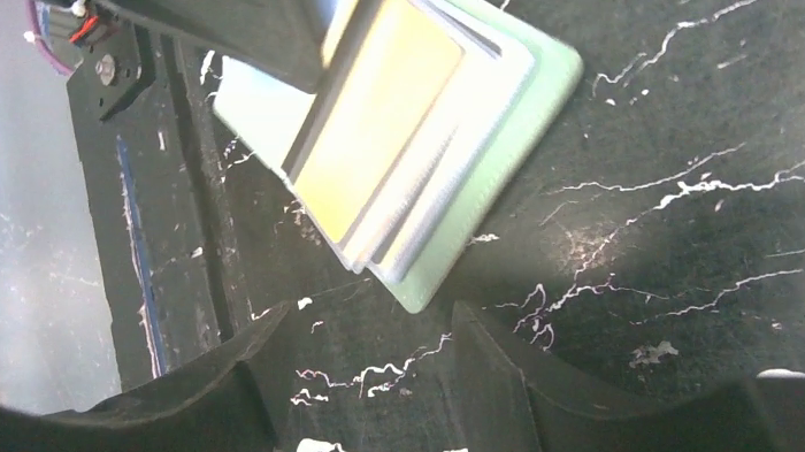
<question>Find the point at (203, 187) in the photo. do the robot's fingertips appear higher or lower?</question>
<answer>lower</answer>
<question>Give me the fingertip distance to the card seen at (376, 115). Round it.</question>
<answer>around 7 cm</answer>
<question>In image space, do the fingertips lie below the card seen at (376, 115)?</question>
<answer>yes</answer>
